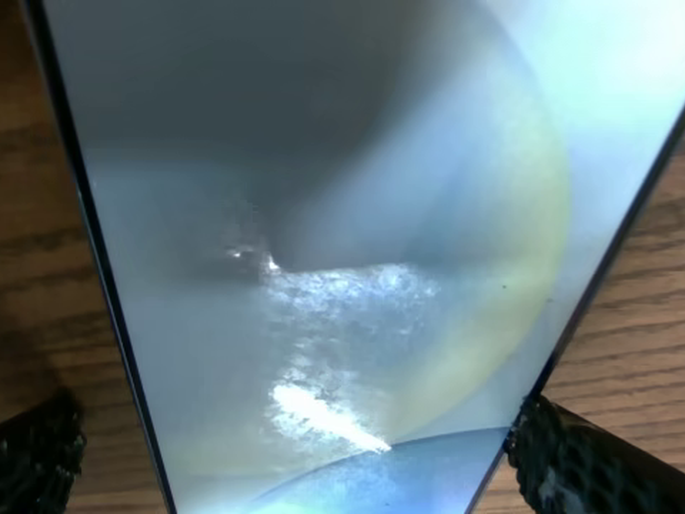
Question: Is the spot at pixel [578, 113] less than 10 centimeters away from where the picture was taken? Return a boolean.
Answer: true

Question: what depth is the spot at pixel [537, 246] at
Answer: 7.1 centimeters

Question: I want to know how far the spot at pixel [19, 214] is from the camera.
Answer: 6.4 centimeters

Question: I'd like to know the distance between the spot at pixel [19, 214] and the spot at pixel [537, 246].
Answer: 7.7 centimeters

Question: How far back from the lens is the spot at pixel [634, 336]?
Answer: 9.8 centimeters

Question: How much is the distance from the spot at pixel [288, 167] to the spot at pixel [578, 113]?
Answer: 3.7 centimeters

